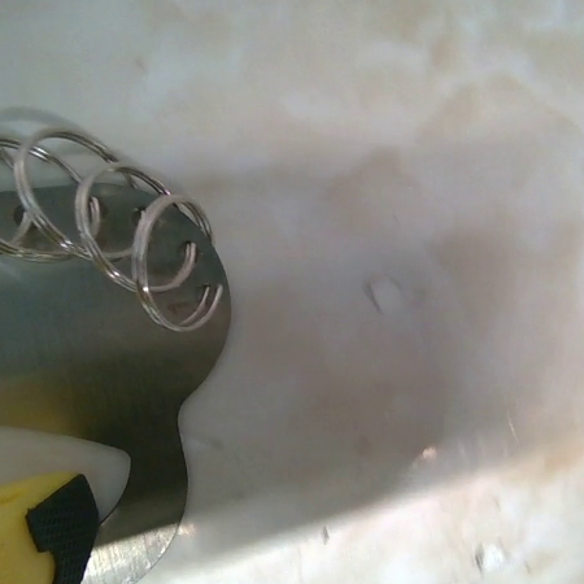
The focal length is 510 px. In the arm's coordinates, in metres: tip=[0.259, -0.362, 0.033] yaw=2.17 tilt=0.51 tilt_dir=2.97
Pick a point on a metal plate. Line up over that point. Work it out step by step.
Metal plate: at (48, 349)
Going straight down, the gripper lands at: (317, 468)
Offset right in the image ≈ -0.050 m
Offset up in the image ≈ 0.028 m
Image right, in the arm's axes = (cos(yaw), sin(yaw)) = (cos(2.17), sin(2.17)) = (-0.564, 0.826)
Image up, in the arm's axes = (-sin(yaw), cos(yaw)) = (-0.826, -0.564)
Move = offset right × image right + offset up × image up = -0.050 × (-0.564, 0.826) + 0.028 × (-0.826, -0.564) = (0.005, -0.057) m
New position = tip + move = (0.259, -0.362) + (0.005, -0.057) = (0.264, -0.419) m
Length of the move = √(0.005² + (-0.057)²) = 0.057 m
Lined up to begin with (within 0.02 m)? 0.057 ≥ 0.02, so no
